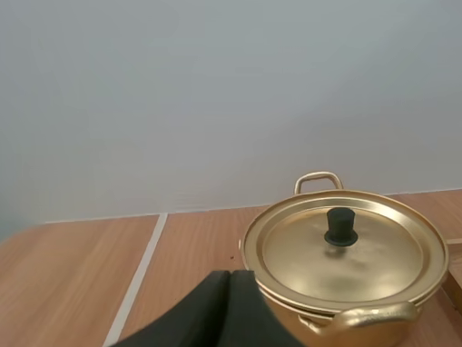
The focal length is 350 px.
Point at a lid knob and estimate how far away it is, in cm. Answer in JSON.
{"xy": [340, 234], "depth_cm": 29.0}
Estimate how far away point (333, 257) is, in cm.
28.1
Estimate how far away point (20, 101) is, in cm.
43.6
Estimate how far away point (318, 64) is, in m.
0.428
